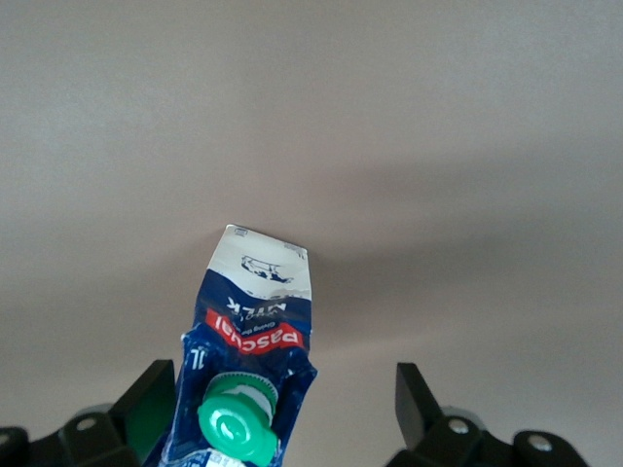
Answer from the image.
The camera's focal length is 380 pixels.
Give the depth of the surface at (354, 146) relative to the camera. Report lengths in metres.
About 0.321 metres

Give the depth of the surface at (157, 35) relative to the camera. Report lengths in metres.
About 0.289 metres

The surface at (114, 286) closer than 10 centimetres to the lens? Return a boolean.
False

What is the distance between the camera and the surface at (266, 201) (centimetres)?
About 32.9 centimetres

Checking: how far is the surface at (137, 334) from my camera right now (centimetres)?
About 35.5 centimetres

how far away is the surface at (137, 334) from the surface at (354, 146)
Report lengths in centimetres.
About 26.6 centimetres

